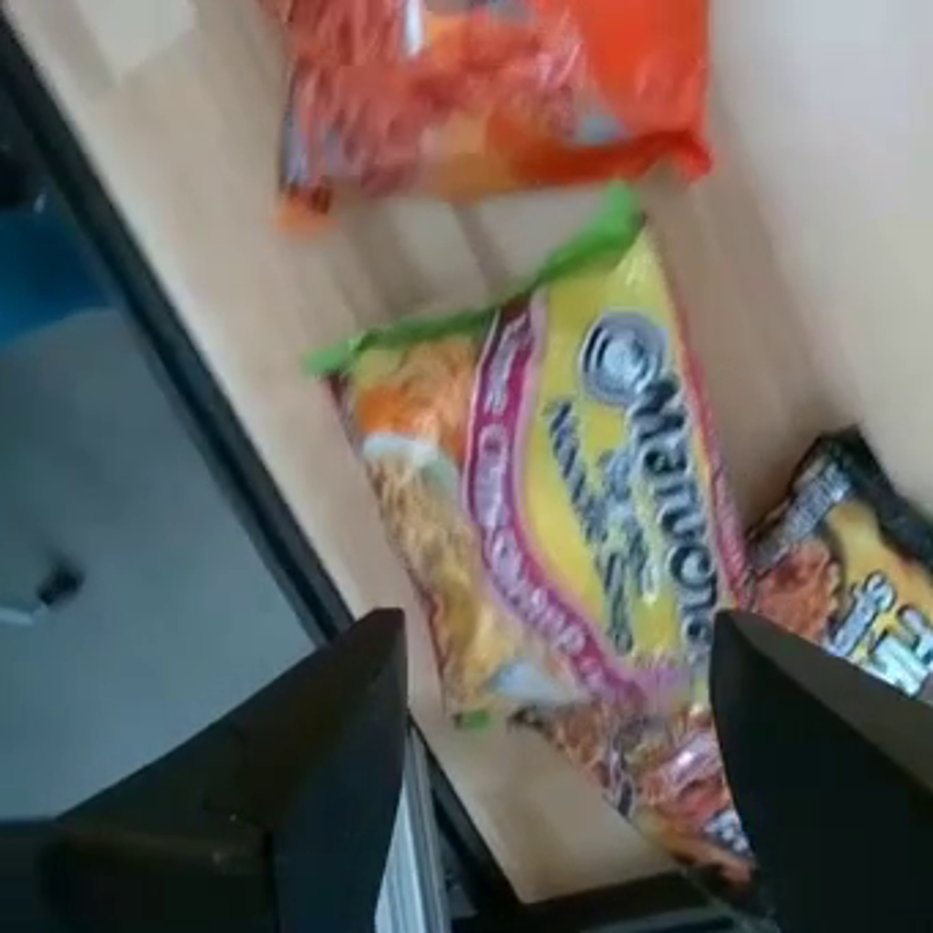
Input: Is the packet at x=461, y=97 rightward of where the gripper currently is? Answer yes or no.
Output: no
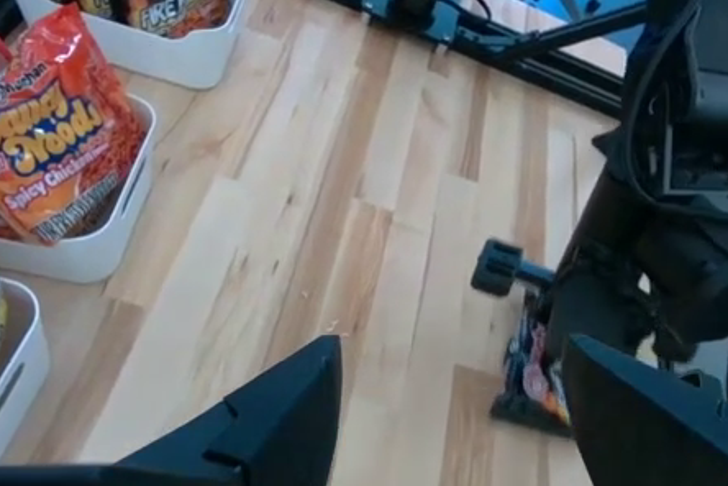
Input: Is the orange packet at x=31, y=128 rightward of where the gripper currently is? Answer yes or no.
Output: no
